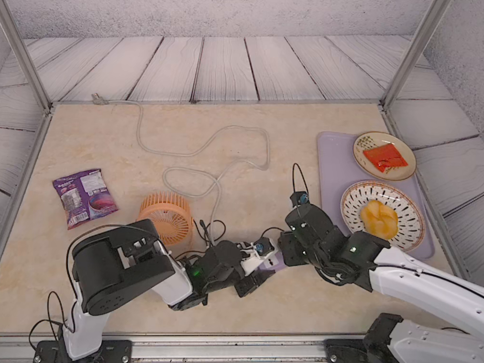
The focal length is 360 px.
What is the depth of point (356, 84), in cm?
122.1
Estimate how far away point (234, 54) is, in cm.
112.0
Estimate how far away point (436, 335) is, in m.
0.58
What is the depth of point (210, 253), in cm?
69.5
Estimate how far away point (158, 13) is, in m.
1.02
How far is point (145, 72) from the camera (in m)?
1.18
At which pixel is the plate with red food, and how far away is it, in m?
(384, 156), 1.059 m
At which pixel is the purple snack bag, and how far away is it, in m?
(86, 196), 0.974 m
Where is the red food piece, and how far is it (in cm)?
(385, 157), 105.9 cm
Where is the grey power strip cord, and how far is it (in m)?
(181, 178), 1.045 m
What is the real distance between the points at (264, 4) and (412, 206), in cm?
66.7
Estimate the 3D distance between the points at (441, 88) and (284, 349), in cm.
79.1
